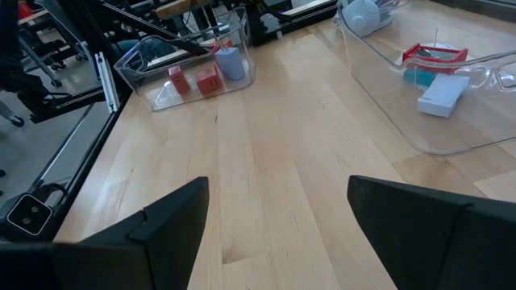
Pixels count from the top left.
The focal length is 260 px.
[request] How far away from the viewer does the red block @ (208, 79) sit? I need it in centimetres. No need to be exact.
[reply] I'd say 50 cm.
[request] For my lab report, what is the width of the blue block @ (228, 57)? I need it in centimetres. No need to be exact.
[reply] I'd say 4 cm.
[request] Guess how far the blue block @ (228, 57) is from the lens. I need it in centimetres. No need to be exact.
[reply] The blue block @ (228, 57) sits about 48 cm away.
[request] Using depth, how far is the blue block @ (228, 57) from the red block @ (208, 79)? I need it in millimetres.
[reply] About 56 mm apart.
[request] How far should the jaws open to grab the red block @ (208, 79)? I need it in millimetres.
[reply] roughly 45 mm
